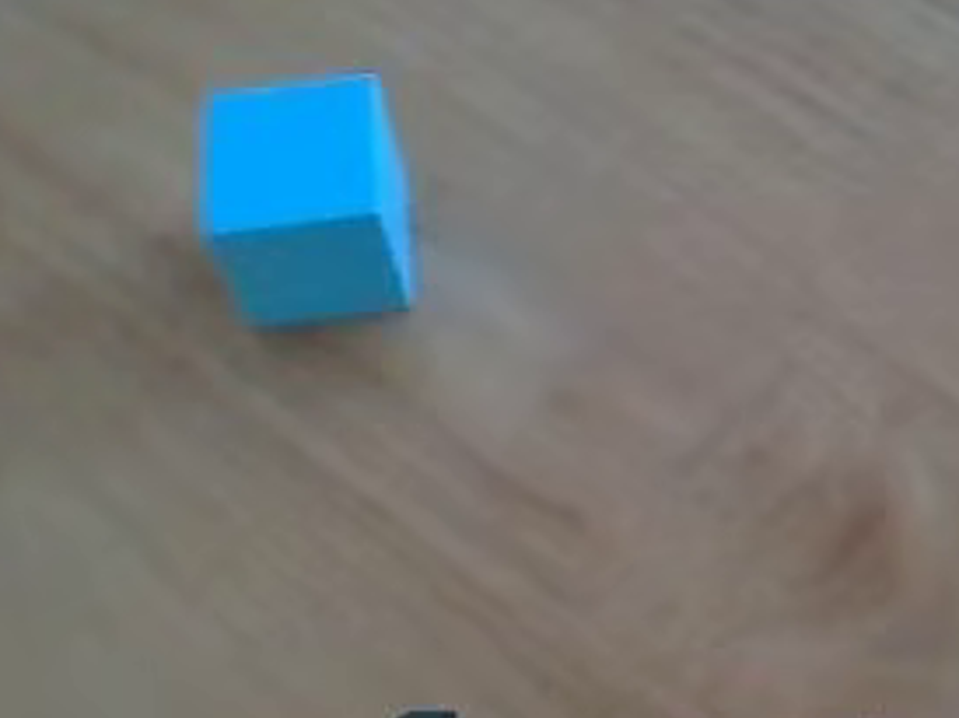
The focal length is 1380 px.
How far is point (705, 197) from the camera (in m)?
0.260
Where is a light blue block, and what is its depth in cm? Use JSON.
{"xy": [306, 208], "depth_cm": 22.4}
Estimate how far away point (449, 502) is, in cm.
23.2
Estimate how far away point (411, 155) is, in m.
0.266
